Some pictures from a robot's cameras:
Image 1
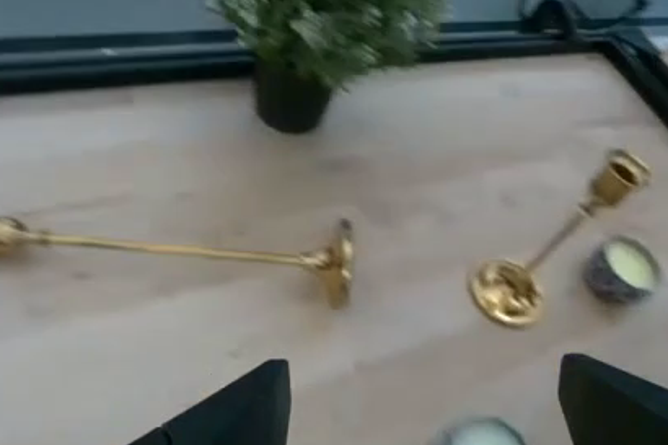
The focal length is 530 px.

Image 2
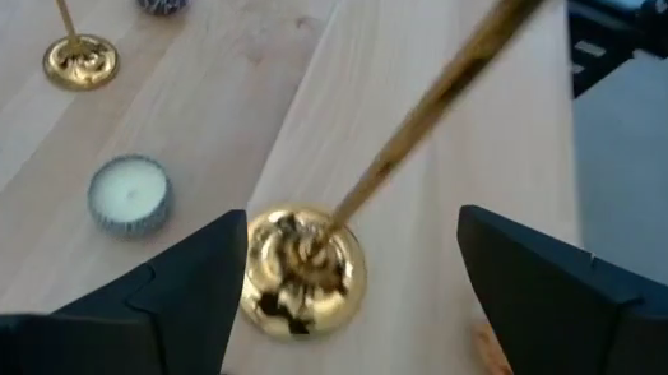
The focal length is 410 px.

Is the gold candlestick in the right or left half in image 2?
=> left
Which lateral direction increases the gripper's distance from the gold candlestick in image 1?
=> left
